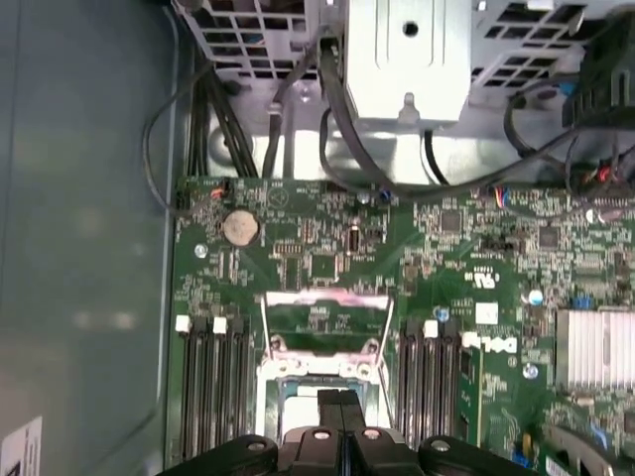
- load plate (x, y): 322,297
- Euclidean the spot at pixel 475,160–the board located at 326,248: 4.3 inches
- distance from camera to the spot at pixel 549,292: 9.0 inches
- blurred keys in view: N
